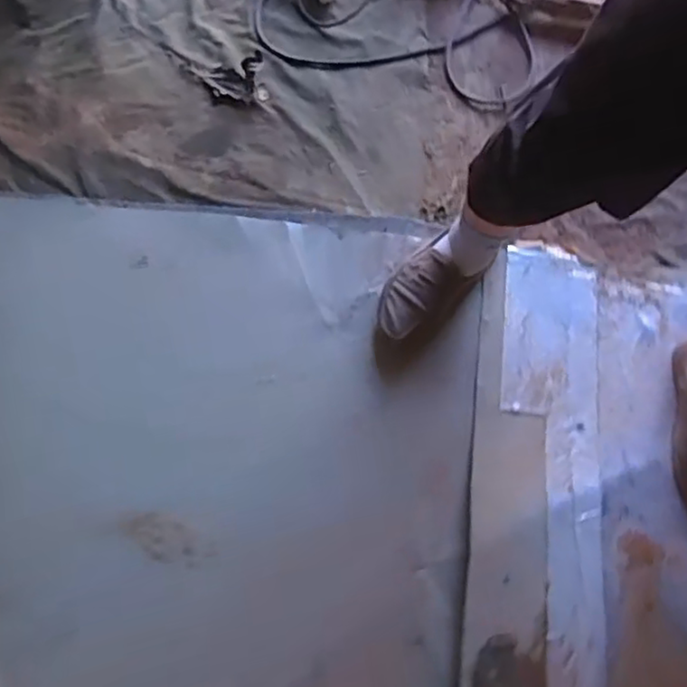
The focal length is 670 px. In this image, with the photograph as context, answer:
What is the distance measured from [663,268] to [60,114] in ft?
3.384

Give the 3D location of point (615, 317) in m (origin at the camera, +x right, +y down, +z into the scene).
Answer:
(0.424, -0.041, 1.024)

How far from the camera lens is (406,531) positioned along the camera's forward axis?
94.1 centimetres

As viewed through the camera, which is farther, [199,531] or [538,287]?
[538,287]

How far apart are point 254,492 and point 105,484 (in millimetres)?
203

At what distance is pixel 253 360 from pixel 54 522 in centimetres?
34.3

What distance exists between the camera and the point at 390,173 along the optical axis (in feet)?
3.608

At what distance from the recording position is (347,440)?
971 mm

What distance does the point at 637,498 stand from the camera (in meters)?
0.957

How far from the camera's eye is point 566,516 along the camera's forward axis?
95.1 centimetres

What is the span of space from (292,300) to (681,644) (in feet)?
2.338

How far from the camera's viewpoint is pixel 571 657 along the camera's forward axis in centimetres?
90.1

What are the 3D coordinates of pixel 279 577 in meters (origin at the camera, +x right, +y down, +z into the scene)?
(-0.084, 0.312, 0.924)

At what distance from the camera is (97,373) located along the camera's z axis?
0.983m

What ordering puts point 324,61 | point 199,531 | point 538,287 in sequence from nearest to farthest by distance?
1. point 199,531
2. point 538,287
3. point 324,61

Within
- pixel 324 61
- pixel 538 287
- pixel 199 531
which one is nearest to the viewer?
pixel 199 531

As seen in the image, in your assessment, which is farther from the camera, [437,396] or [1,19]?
[1,19]

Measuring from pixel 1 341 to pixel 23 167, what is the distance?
28.1cm

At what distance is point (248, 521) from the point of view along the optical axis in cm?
93.3

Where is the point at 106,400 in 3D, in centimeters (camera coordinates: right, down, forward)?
(-33.8, 8.0, 96.9)

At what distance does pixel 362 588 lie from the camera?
36.39 inches

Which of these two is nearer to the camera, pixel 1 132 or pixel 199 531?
pixel 199 531

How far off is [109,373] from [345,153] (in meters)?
0.516
